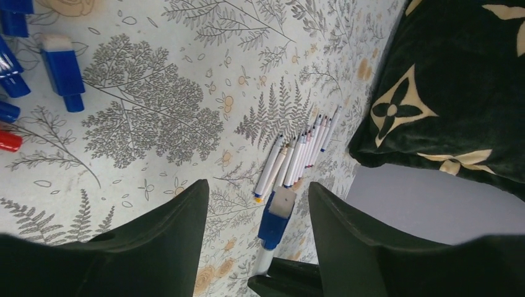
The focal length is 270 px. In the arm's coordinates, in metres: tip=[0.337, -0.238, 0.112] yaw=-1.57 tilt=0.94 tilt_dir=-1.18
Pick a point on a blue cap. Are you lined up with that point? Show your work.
Blue cap: pixel (6, 117)
Where the gripper would land, going straight down: (154, 130)
Offset right in the image ≈ -0.076 m
Offset up in the image ≈ 0.041 m
Image right, in the arm's axes = (cos(yaw), sin(yaw)) = (cos(-1.57), sin(-1.57)) = (0.001, -1.000)
Image up, in the arm's axes = (-sin(yaw), cos(yaw)) = (1.000, 0.001)
Move = offset right × image right + offset up × image up = -0.076 × (0.001, -1.000) + 0.041 × (1.000, 0.001) = (0.041, 0.076) m
New position = tip + move = (0.337, -0.238) + (0.041, 0.076) = (0.378, -0.162) m
Length of the move = √(0.041² + 0.076²) = 0.086 m
Lined up (within 0.02 m)? 0.086 ≥ 0.02, so no
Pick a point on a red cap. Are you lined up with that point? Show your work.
Red cap: pixel (10, 139)
Where the gripper would land, going straight down: (154, 130)
Offset right in the image ≈ -0.079 m
Offset up in the image ≈ 0.030 m (as if seen from straight overhead; perspective puts the point's pixel below the landing spot)
Image right, in the arm's axes = (cos(yaw), sin(yaw)) = (cos(-1.57), sin(-1.57)) = (0.001, -1.000)
Image up, in the arm's axes = (-sin(yaw), cos(yaw)) = (1.000, 0.001)
Move = offset right × image right + offset up × image up = -0.079 × (0.001, -1.000) + 0.030 × (1.000, 0.001) = (0.030, 0.079) m
New position = tip + move = (0.337, -0.238) + (0.030, 0.079) = (0.367, -0.159) m
Length of the move = √(0.030² + 0.079²) = 0.085 m
Lined up (within 0.02 m)? 0.085 ≥ 0.02, so no
